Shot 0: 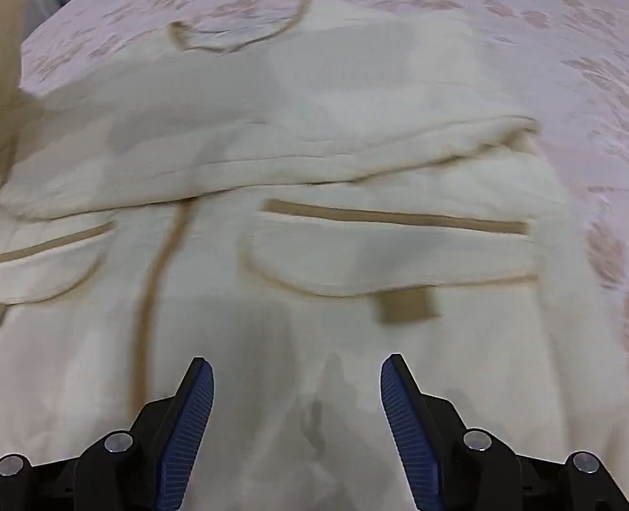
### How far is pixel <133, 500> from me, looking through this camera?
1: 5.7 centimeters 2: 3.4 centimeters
1

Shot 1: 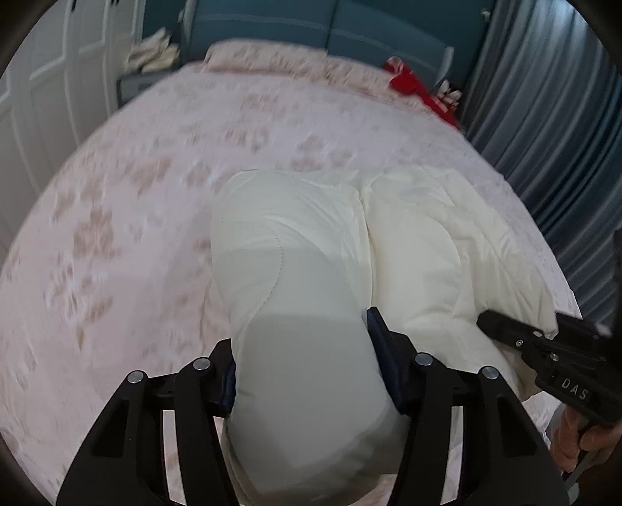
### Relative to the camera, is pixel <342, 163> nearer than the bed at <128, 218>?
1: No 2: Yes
1

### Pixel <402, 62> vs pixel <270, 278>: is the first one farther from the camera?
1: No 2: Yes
2

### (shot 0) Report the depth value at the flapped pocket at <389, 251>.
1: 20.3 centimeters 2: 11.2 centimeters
1

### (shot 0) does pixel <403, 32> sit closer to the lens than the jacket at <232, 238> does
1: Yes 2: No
2

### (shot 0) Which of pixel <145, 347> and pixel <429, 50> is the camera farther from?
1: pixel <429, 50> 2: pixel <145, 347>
1

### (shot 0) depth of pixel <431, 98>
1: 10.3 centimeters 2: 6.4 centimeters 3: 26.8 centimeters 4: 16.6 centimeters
3

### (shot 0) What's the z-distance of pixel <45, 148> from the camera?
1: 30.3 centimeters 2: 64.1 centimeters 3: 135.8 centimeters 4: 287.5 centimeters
1

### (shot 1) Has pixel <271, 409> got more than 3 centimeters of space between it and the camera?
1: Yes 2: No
1

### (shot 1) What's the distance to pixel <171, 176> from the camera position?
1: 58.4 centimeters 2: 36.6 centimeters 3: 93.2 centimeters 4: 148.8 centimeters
2

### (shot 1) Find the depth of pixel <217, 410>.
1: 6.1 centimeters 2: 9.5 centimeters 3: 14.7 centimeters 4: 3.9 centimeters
1

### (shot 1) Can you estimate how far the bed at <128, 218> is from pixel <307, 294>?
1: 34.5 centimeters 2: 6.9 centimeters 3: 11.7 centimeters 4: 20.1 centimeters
1

